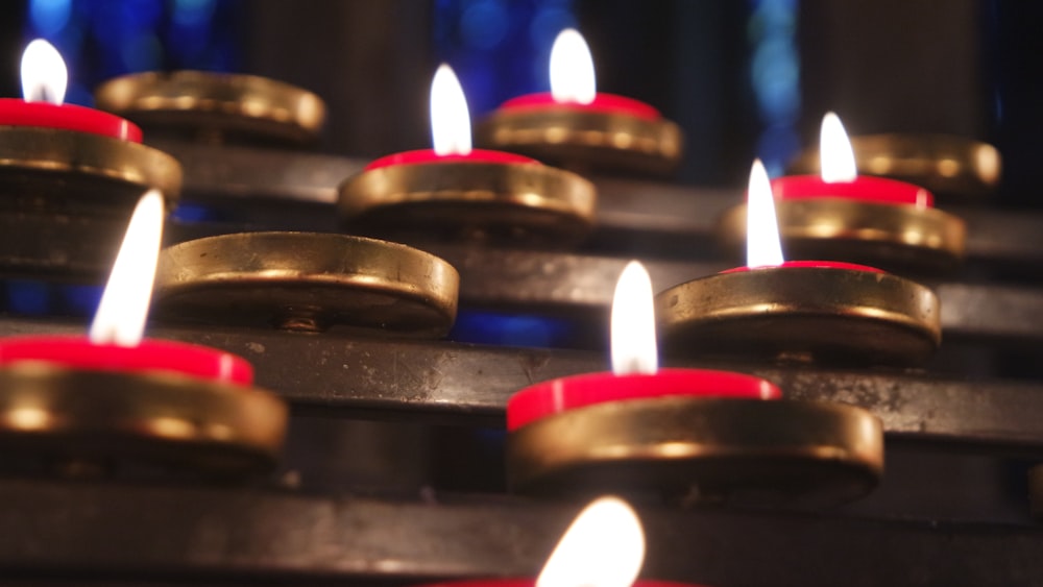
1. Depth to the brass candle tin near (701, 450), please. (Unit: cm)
32.6 cm or so.
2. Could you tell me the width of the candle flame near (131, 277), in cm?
Probably around 0.6 cm.
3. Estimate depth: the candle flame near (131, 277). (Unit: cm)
About 33.4 cm.
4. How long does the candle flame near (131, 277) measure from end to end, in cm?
2.5 cm or so.
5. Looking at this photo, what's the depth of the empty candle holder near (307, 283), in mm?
Close to 372 mm.
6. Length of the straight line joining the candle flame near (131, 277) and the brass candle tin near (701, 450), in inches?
Roughly 3.7 in in a straight line.
